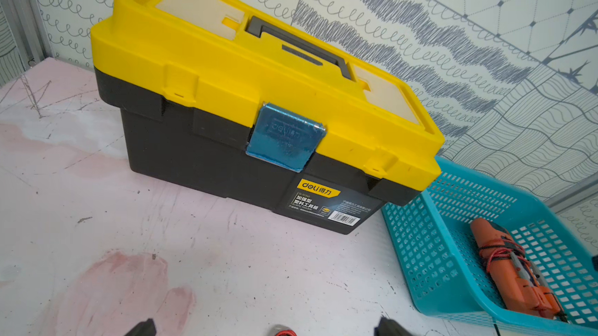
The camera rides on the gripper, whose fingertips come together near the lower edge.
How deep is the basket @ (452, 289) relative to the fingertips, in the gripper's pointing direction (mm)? Still 139 mm.
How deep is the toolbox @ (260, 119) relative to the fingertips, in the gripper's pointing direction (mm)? Still 163 mm.
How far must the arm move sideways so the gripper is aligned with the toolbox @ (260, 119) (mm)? Should be 5 mm left.
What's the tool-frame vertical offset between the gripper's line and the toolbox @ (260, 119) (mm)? That's 55 mm up, gripper frame.
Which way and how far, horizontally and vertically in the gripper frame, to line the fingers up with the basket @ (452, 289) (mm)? Go 218 mm right and 121 mm down.
